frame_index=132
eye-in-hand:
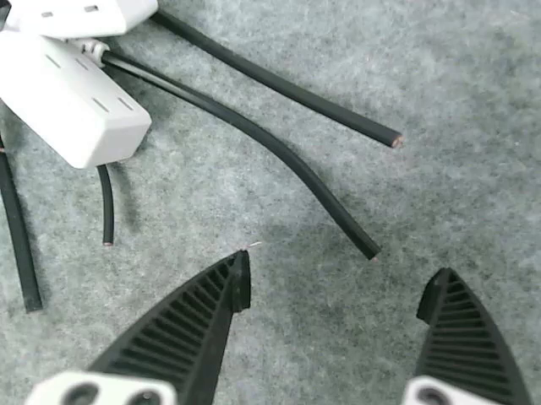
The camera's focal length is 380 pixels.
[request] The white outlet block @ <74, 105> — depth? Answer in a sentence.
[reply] Its depth is about 5.2 inches.
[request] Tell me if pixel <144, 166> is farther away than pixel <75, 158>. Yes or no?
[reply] Yes.
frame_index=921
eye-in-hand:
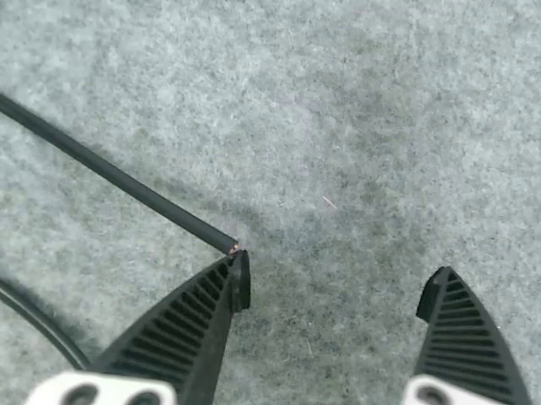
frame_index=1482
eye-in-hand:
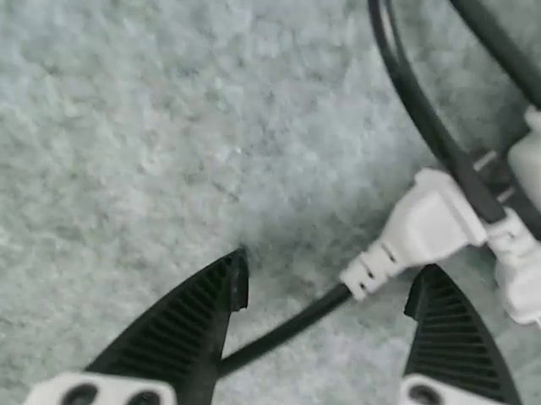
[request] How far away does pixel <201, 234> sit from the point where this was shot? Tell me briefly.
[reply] Roughly 5.4 inches.
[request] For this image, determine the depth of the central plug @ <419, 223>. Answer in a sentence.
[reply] The camera is 4.4 inches from the central plug @ <419, 223>.
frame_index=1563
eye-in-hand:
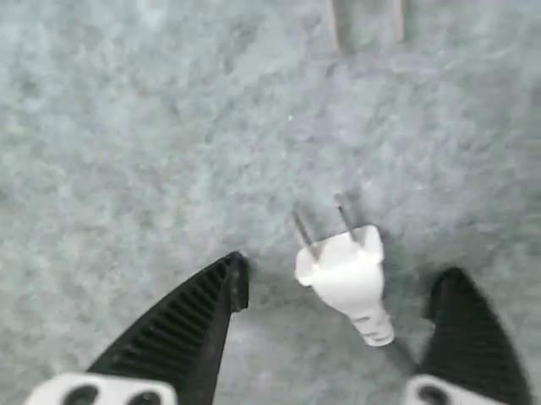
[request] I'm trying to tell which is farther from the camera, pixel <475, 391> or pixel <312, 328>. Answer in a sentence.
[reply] Pixel <312, 328> sits farther back.
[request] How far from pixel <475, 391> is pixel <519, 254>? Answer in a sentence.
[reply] My estimate is 2.7 inches.
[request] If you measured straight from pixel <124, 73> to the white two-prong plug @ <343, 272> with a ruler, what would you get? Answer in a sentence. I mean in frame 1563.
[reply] That's roughly 3.3 inches.
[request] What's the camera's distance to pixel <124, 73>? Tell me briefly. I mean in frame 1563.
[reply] Depth: 4.0 inches.
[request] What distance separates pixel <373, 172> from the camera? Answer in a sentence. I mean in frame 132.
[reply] It's roughly 5.7 inches from the lens.
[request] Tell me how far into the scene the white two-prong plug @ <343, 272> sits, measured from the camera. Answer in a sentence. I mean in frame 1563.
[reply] The depth is 4.5 inches.
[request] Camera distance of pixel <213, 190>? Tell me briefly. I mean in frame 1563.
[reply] Estimated at 4.5 inches.
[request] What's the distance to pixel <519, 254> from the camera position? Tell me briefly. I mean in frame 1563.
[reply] Somewhere near 5.0 inches.
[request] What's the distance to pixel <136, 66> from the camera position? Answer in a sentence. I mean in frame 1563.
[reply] It's roughly 4.0 inches from the lens.
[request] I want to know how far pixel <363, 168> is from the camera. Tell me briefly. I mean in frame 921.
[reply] About 6.4 inches.
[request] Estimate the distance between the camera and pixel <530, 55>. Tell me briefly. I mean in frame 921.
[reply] About 7.5 inches from the camera.
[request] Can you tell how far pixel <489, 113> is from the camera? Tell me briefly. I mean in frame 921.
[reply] 7.1 inches.
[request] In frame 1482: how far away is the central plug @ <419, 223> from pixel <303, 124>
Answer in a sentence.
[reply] They're about 1.8 inches apart.
